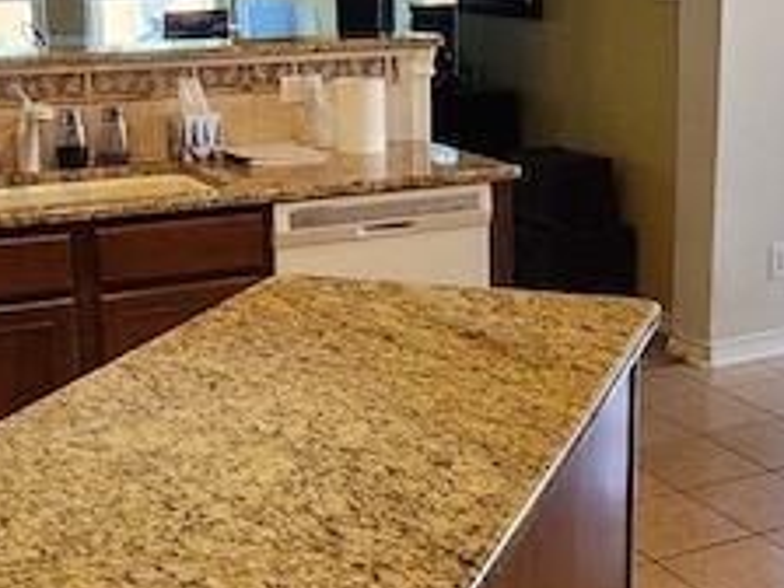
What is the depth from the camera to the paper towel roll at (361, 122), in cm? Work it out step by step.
Opposite edges: (359, 77), (359, 156)
Actual span parallel to the image plane: about 22.1 cm
Apparent span = 156 - 77 = 79 px
Focal length: about 1310 px
Distance from the camera = focal length * actual span / apparent span = 1310 * 22.1 / 79 = 366.5 cm
